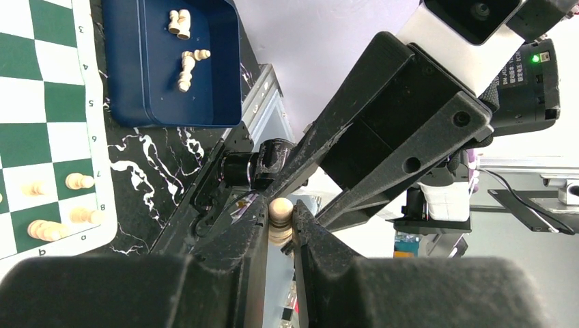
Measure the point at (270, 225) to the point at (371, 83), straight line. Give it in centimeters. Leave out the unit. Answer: 9.5
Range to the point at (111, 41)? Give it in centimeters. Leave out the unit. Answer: 31.5
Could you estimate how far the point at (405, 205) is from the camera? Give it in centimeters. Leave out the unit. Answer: 50.2
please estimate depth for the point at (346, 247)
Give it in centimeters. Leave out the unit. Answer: 8.1
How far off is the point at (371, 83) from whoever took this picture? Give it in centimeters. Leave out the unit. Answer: 16.3
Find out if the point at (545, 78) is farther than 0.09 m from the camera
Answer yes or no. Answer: yes
